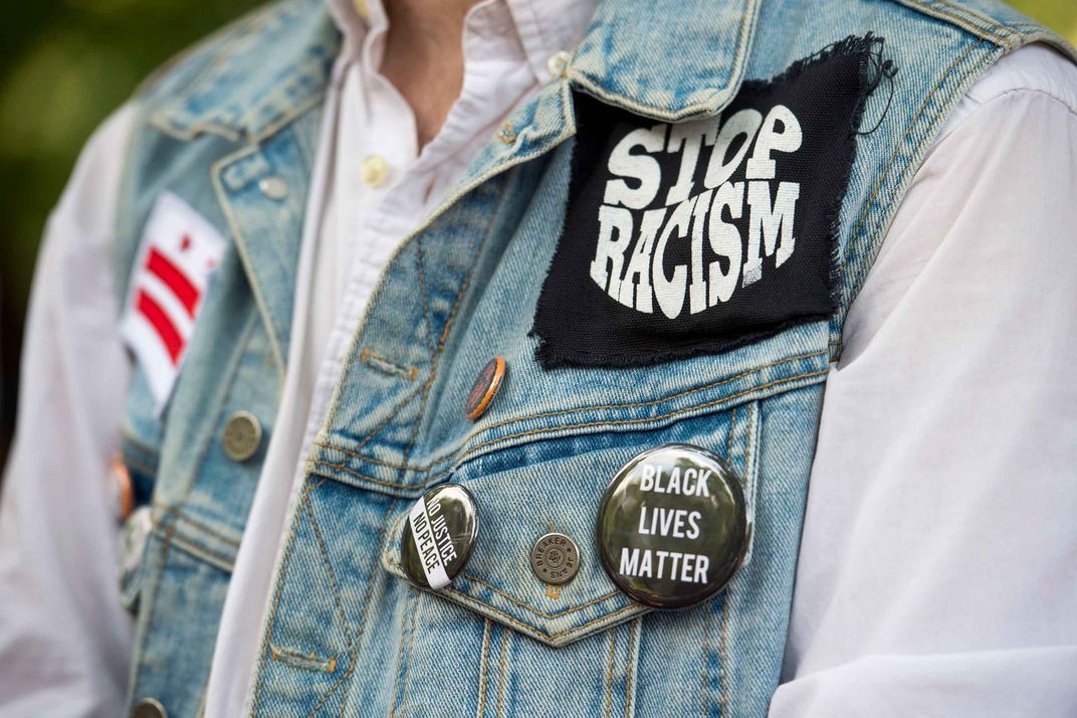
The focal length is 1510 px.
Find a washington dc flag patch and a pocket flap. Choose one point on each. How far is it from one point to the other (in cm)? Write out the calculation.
Washington dc flag patch: at (169, 291), depth: about 66.1 cm
Pocket flap: at (564, 509), depth: about 49.6 cm
Offset in the image plane: about 18.7 cm
Depth offset = 66.1 - 49.6 = 16.5 cm
Straight-line distance = sqrt(offset in the image plane^2 + depth offset^2) = sqrt(18.7^2 + 16.5^2) = 24.9 cm
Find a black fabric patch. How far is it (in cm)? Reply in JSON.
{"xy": [704, 219], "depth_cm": 50.4}
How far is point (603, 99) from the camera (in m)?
0.537
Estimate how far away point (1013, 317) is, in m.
0.455
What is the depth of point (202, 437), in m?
0.618
